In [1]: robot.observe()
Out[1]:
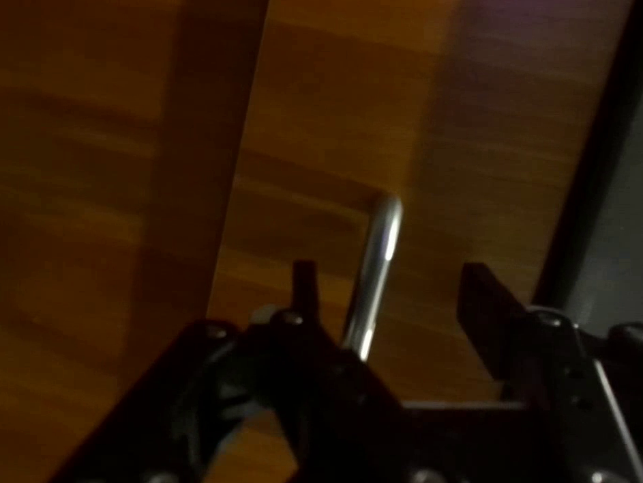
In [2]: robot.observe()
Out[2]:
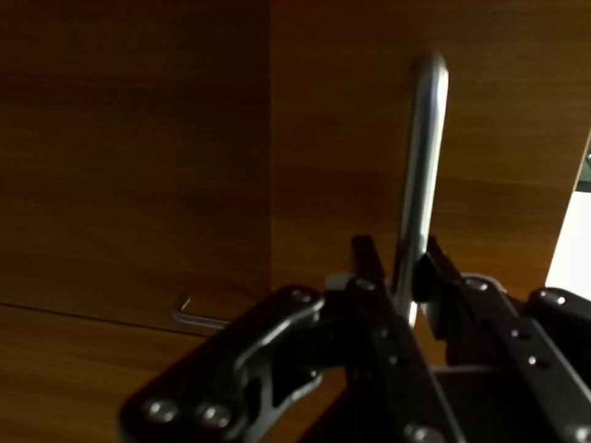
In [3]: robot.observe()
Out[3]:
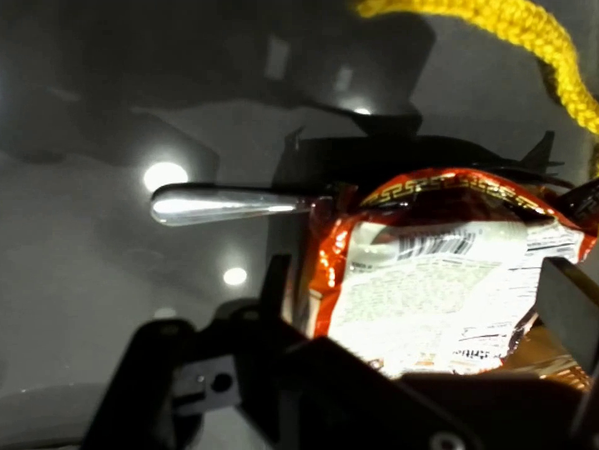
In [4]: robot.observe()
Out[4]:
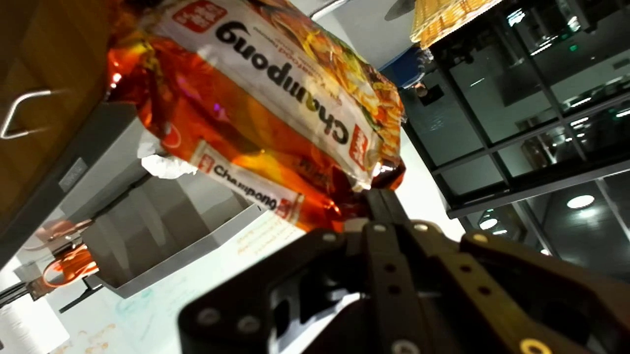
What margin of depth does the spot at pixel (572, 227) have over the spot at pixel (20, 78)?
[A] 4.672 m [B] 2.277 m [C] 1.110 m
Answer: A
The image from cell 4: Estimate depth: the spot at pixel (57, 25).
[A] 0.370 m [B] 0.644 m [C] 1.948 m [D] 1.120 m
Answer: A
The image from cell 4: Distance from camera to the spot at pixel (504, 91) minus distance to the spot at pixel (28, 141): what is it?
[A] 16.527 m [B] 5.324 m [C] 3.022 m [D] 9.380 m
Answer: B
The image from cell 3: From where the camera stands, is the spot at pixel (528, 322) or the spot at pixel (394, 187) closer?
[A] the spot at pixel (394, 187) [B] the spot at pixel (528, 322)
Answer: A
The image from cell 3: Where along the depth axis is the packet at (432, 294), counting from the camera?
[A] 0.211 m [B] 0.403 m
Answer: A
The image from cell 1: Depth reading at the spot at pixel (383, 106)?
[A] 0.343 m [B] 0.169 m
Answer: B
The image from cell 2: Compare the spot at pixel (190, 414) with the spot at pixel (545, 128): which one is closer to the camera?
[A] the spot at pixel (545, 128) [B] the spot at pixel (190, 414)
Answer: B
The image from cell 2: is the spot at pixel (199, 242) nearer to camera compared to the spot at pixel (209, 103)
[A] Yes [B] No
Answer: B
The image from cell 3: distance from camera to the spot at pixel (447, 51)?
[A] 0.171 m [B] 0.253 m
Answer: A
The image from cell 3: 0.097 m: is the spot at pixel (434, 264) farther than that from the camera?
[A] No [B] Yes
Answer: B
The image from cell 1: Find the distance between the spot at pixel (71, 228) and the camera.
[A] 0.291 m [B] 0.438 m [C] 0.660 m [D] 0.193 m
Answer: D
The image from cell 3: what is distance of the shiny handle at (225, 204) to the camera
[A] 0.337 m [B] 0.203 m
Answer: B
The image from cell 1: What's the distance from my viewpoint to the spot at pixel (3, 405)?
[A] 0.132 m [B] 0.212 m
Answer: B
